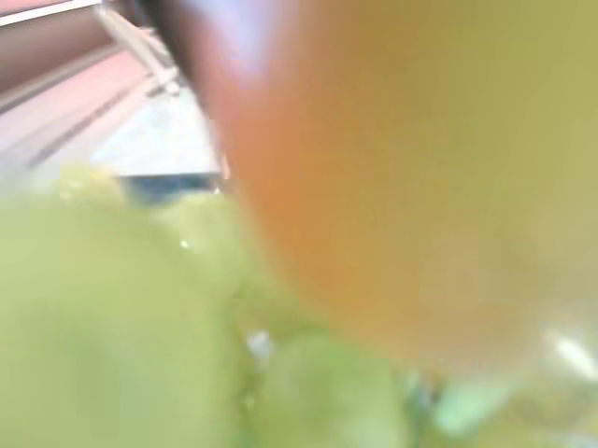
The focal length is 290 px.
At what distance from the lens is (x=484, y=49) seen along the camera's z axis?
0.04 m

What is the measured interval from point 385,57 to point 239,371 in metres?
0.04

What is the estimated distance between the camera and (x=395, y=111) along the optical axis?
38mm

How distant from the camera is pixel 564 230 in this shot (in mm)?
31

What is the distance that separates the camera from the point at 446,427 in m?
0.05

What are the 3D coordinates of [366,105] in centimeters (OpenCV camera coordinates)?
(0.8, -1.7, 3.8)

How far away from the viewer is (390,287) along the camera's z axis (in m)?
0.04

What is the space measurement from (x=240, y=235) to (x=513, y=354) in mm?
40

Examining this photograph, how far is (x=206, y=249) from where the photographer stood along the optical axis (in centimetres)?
4.0

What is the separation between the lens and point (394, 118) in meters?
0.04

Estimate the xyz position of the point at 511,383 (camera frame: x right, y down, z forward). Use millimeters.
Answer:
(32, 23, 46)

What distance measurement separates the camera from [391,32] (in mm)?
39

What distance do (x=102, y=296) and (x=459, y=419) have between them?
5.4 centimetres

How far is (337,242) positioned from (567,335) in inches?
1.28

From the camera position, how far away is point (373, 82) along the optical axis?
1.52 inches

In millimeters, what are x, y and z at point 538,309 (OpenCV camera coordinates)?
(28, 8, 35)
